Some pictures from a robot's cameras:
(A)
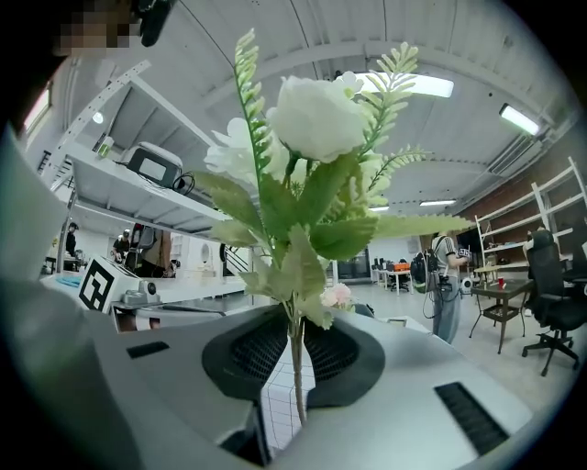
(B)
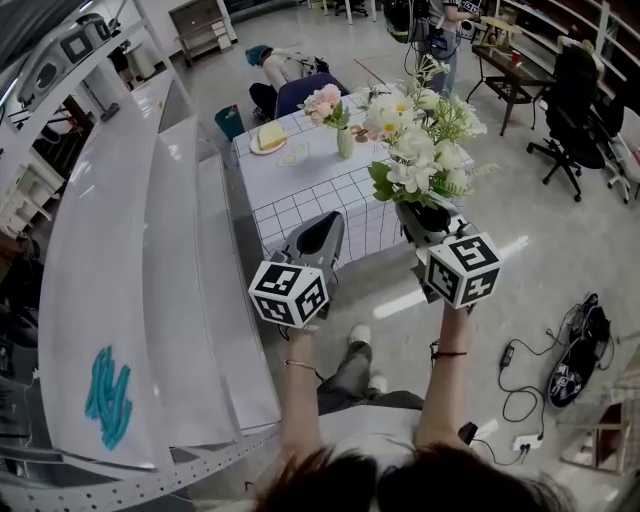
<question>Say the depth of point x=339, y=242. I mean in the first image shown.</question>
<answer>9.0 cm from the camera.</answer>
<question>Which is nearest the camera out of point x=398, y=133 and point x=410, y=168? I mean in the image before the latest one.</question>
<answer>Point x=398, y=133 is in front.</answer>
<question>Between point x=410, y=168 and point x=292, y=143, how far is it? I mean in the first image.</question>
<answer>Looks like 325.4 cm.</answer>
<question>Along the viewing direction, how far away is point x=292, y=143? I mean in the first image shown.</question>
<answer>It's about 8.2 cm away.</answer>
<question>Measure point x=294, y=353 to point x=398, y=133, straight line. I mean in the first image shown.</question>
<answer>Close to 266.6 cm.</answer>
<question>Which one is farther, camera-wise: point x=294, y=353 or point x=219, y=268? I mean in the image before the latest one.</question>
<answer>I think point x=219, y=268.</answer>
